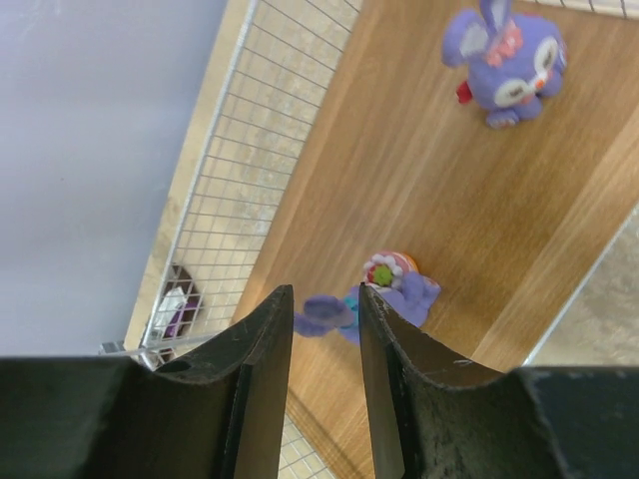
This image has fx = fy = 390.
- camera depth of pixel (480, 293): 0.198m
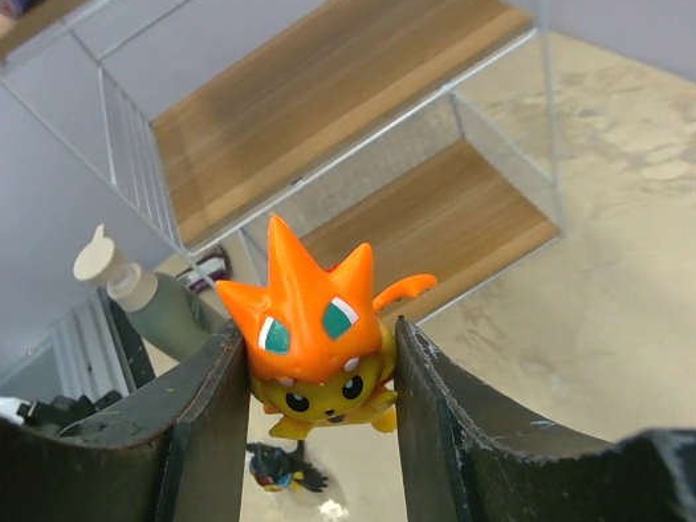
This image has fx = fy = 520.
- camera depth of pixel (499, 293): 0.537m
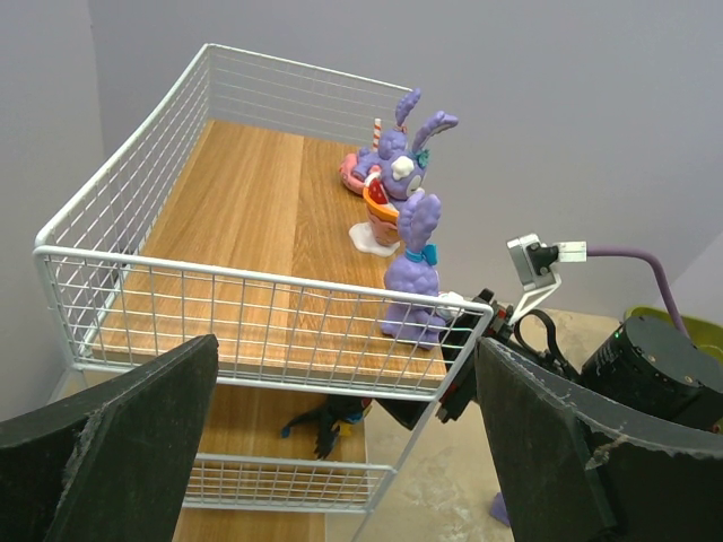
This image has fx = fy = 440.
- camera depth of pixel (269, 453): 0.364m
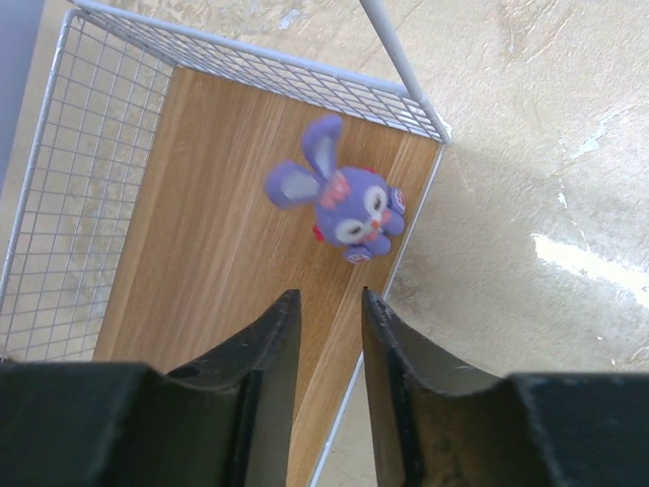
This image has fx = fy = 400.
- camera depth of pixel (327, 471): 0.242m
